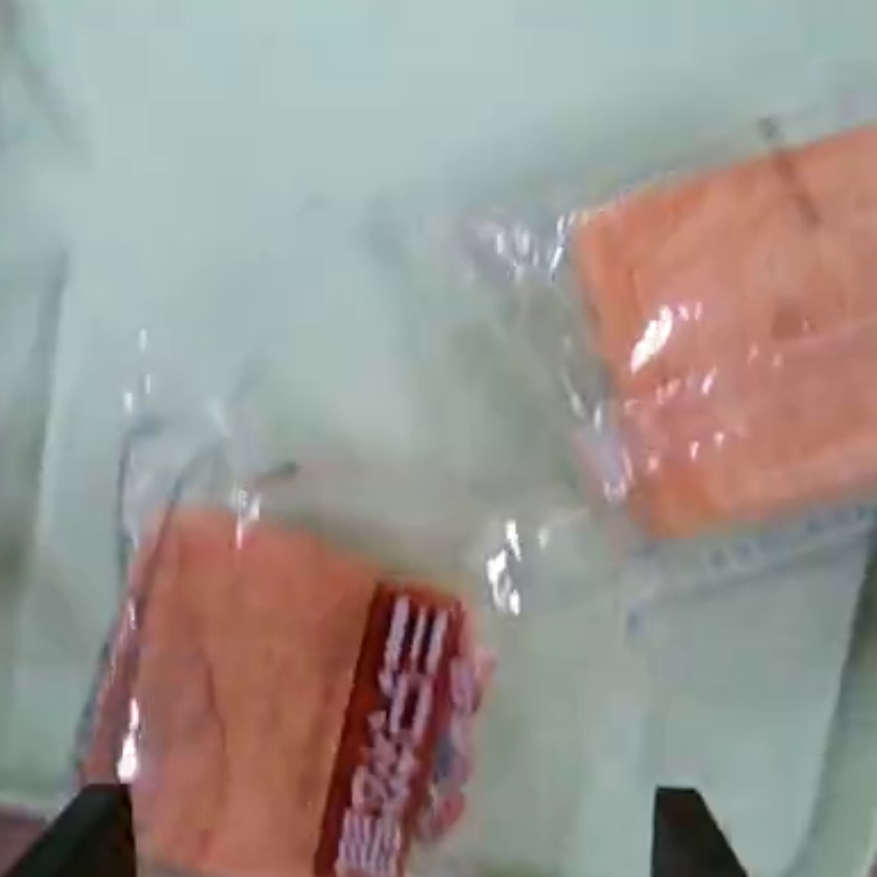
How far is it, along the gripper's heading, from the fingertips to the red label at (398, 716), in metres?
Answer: 0.020 m
